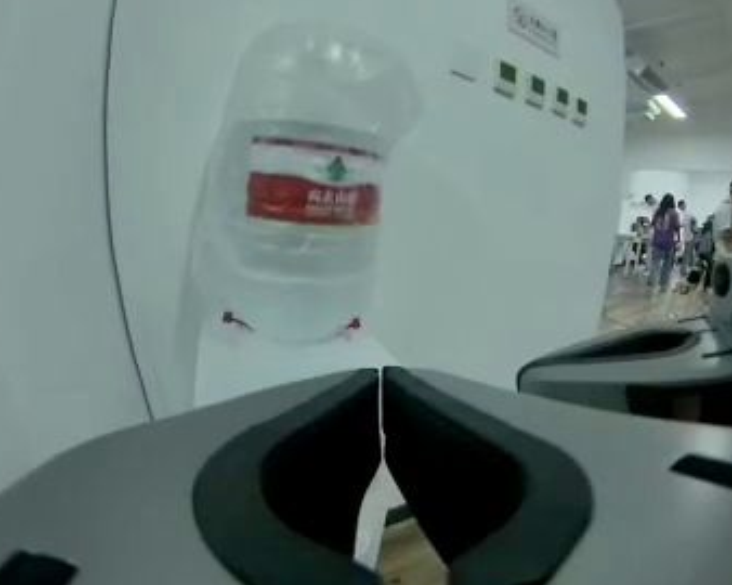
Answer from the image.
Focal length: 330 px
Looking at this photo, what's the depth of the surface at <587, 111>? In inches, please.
34.9
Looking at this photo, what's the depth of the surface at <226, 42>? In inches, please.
17.5
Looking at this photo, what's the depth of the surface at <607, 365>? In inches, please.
4.9
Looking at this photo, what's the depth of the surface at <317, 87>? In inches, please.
13.3
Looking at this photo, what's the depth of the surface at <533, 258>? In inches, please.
37.1
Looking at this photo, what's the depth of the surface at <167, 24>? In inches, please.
15.5
